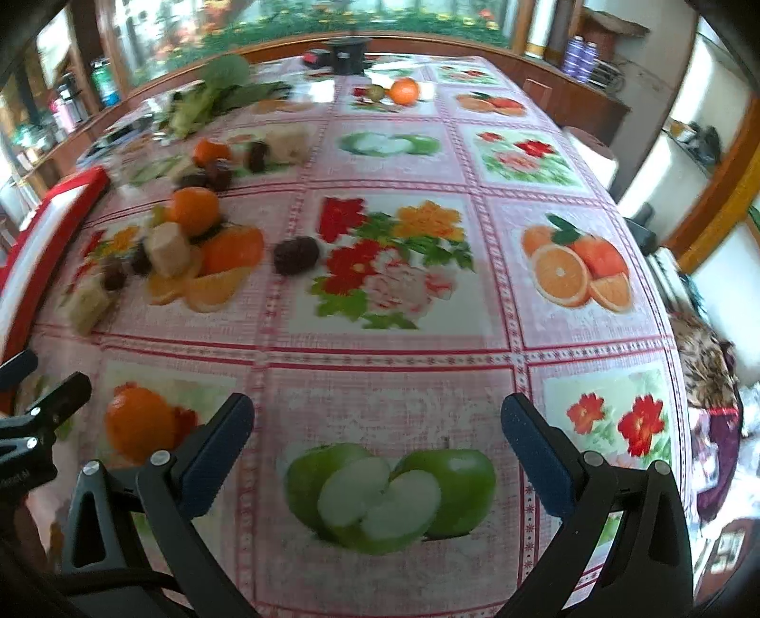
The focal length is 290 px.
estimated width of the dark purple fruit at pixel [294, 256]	2.5cm
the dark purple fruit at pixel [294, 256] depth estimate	14.3cm
